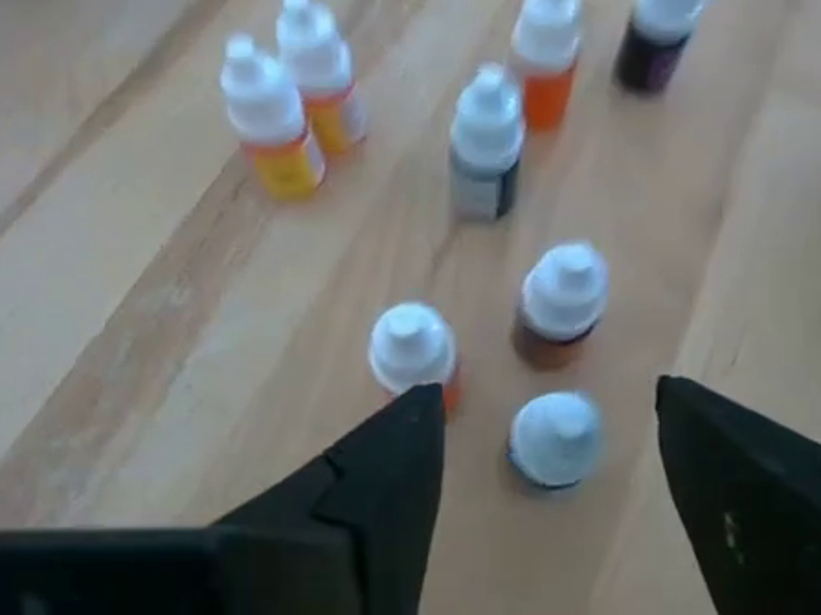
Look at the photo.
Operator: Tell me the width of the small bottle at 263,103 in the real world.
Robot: 0.7 inches
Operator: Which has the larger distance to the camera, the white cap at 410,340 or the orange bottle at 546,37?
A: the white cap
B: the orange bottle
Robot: B: the orange bottle
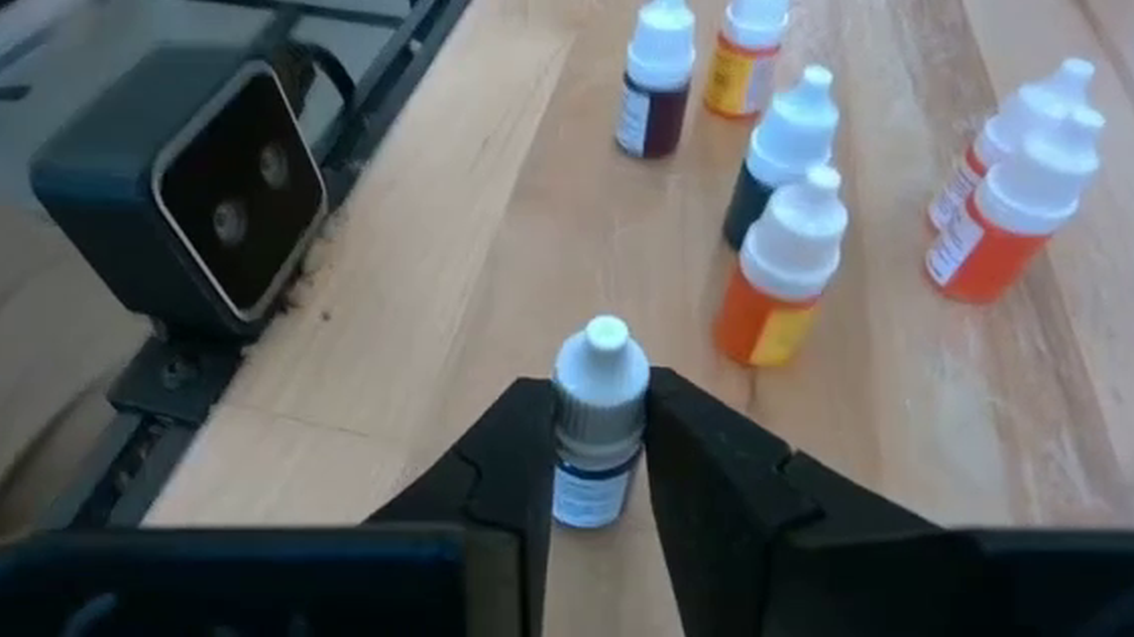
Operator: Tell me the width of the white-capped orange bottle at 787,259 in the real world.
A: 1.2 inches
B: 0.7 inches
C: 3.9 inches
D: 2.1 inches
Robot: B: 0.7 inches
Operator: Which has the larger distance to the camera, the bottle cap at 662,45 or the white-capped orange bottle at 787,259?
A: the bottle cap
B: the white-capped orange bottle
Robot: A: the bottle cap
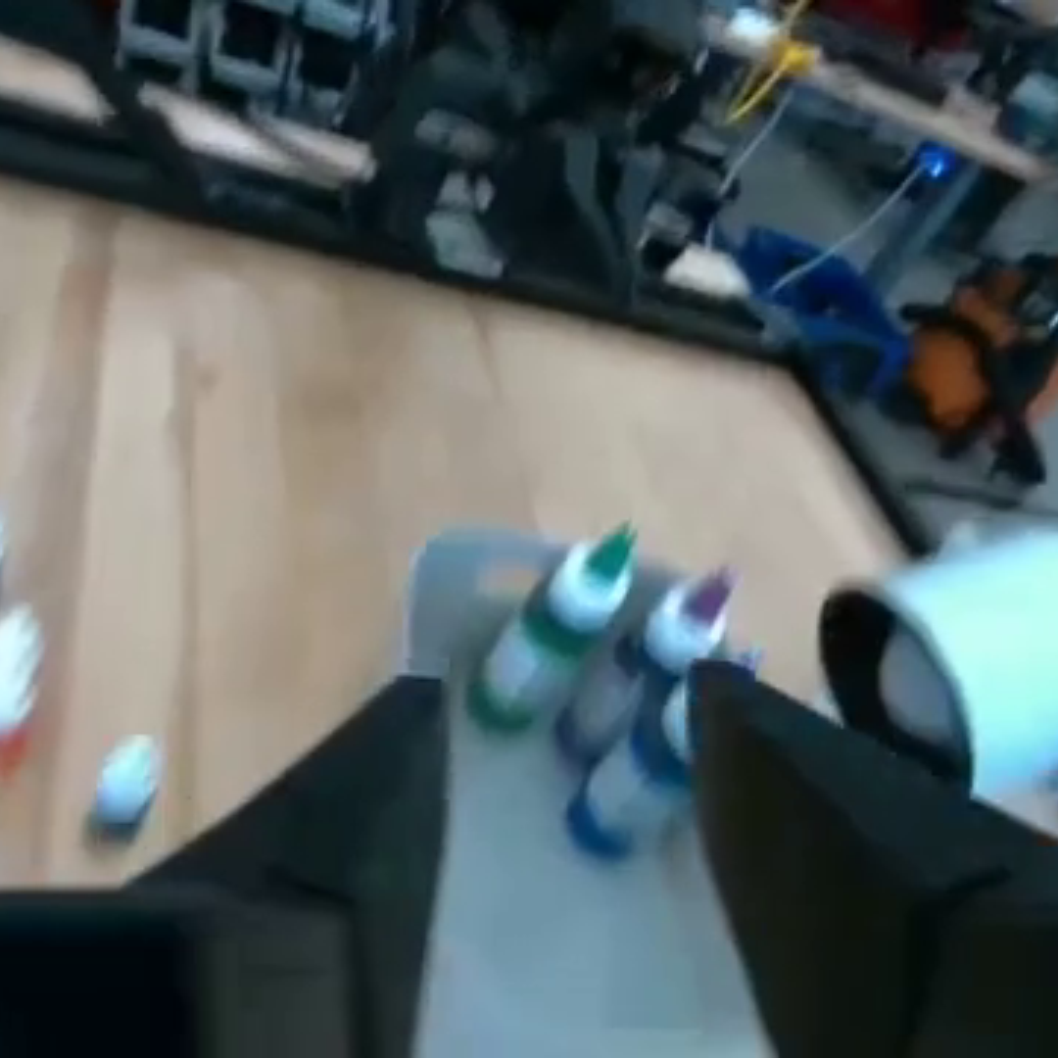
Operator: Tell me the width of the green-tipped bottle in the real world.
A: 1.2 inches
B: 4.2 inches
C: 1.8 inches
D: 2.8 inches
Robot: A: 1.2 inches
